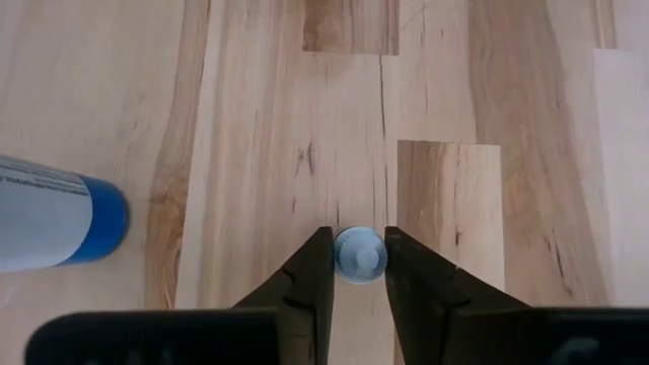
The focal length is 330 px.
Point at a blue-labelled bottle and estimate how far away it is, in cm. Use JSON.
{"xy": [64, 209], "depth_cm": 10.1}
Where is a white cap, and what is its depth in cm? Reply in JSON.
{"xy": [359, 247], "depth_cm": 9.6}
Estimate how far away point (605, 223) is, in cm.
13.5
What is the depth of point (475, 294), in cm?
6.2
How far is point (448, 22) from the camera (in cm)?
14.9
